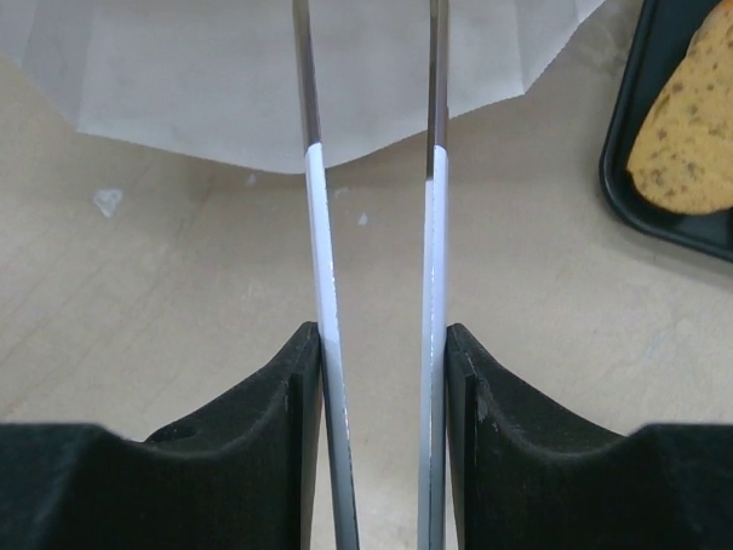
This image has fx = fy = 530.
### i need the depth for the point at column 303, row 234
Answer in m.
Roughly 0.311 m

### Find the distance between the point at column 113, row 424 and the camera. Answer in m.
Roughly 0.294 m

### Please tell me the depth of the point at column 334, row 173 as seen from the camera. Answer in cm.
Roughly 31.7 cm

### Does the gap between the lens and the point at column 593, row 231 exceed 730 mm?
Nope

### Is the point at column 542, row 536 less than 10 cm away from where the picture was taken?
Yep

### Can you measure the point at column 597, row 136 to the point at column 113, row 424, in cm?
Roughly 33.3 cm

